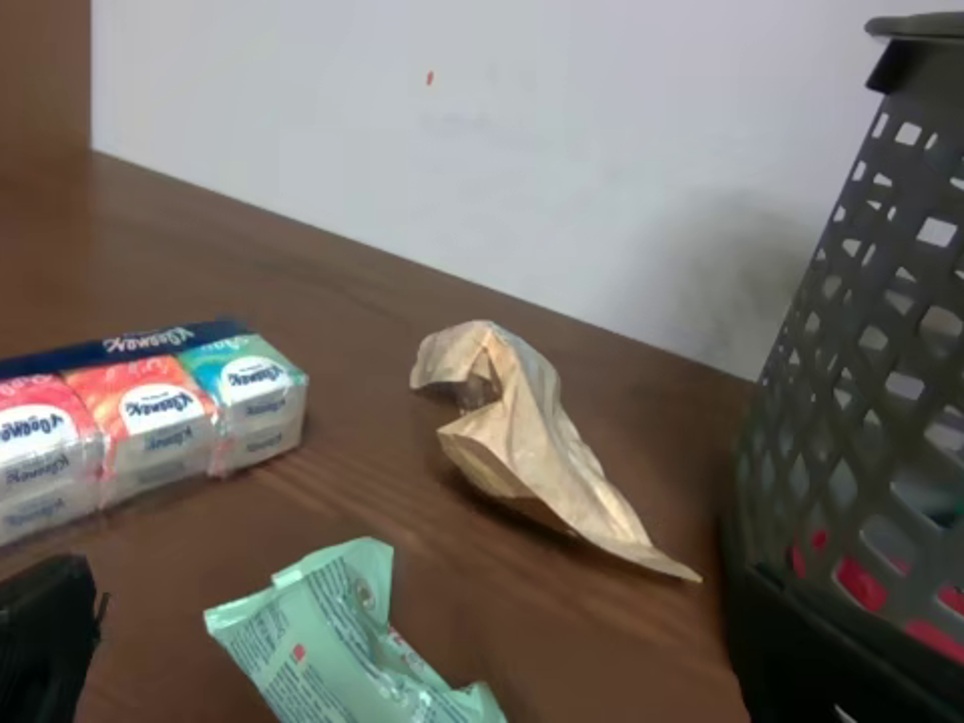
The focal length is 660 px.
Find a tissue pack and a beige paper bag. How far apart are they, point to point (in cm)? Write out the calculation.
Tissue pack: at (151, 408), depth ≈ 29.4 cm
Beige paper bag: at (517, 448), depth ≈ 34.3 cm
Gap across the image ≈ 17.4 cm
Depth gap = 34.3 - 29.4 = 4.9 cm
Straight-line distance = √(gap across the image² + depth gap²) = √(17.4² + 4.9²) = 18.1 cm
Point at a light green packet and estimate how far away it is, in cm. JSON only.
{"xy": [308, 635], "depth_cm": 23.5}
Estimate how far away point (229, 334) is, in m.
0.357
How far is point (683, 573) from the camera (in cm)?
34.2
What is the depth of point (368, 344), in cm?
49.4
